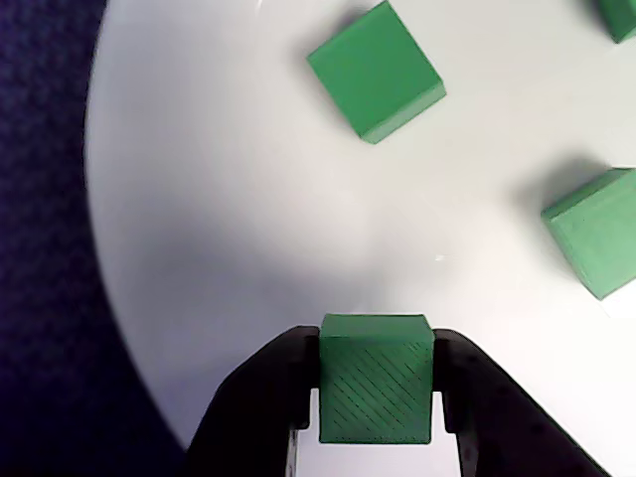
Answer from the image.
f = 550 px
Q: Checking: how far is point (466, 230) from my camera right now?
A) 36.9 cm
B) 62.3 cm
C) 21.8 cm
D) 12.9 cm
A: D
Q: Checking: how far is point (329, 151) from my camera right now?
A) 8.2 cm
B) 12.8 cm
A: B
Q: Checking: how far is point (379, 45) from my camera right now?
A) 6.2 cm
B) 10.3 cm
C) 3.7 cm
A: B
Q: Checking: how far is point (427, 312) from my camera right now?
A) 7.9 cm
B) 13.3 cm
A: B
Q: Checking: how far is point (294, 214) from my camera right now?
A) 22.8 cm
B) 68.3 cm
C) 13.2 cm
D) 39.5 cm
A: C
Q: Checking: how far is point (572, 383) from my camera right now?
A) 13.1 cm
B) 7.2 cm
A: A
